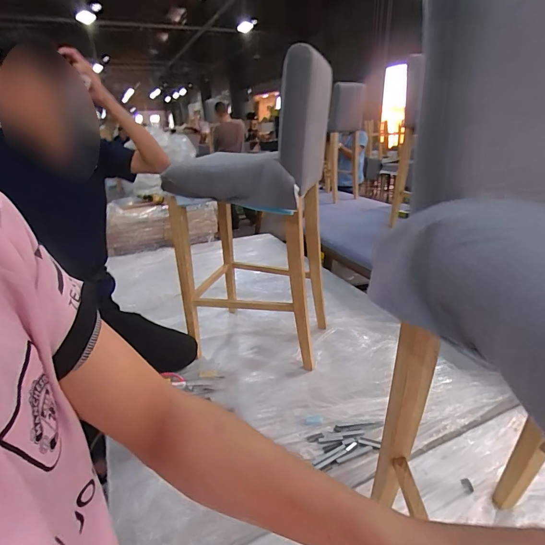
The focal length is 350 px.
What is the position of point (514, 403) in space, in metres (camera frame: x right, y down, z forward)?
(0.698, 0.377, 1.021)

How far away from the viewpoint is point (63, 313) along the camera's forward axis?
0.27 metres

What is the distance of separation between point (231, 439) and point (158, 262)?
2125 millimetres

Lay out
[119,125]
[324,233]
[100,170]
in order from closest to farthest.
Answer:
1. [119,125]
2. [100,170]
3. [324,233]

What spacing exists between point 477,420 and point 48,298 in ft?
3.64

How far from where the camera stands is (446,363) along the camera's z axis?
3.966 feet

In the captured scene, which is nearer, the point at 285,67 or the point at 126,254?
the point at 285,67

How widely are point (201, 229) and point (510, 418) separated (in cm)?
212.7

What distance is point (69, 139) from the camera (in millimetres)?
1146

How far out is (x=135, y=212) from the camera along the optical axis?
246.9 centimetres

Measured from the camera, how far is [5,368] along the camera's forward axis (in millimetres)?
216

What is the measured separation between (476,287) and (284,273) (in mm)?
1187

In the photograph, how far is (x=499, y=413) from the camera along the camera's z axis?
1005mm

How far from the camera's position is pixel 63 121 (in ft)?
3.68

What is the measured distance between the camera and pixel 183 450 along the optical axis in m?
0.31

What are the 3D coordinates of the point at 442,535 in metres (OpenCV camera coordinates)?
(0.106, 0.165, 0.221)

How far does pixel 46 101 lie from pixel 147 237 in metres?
1.34

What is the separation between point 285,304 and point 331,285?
734mm

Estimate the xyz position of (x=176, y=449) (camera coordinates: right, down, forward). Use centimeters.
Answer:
(-8.5, 15.7, 31.3)

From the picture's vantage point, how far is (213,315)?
152.2 cm

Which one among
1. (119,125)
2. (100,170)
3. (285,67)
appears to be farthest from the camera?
(100,170)

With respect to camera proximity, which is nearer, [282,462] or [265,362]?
[282,462]

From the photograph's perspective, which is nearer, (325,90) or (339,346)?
(325,90)
